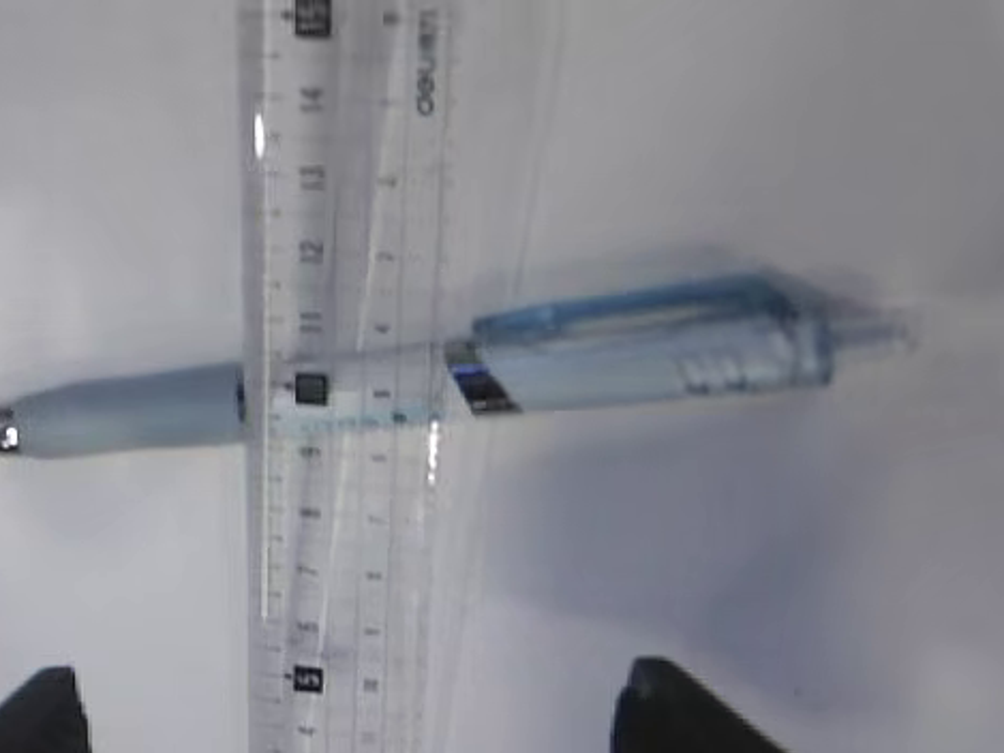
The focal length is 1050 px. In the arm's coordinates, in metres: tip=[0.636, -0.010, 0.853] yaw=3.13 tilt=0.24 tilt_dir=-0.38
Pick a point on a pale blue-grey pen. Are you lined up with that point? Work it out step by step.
Pale blue-grey pen: at (157, 409)
Going straight down, the gripper lands at: (408, 524)
Error right in the picture ≈ -0.040 m
Error up in the picture ≈ 0.018 m
Picture right, in the arm's axes = (cos(yaw), sin(yaw)) = (cos(3.13), sin(3.13)) = (-1.000, 0.012)
Picture up, in the arm's axes = (-sin(yaw), cos(yaw)) = (-0.012, -1.000)
Move = error right * picture right + error up * picture up = -0.040 * (-1.000, 0.012) + 0.018 * (-0.012, -1.000) = (0.040, -0.018) m
Target = tip + move = (0.636, -0.010) + (0.040, -0.018) = (0.676, -0.028) m
Length of the move = sqrt(0.040^2 + (-0.018)^2) = 0.044 m
Lined up (within 0.02 m)? 0.044 >= 0.02, so no
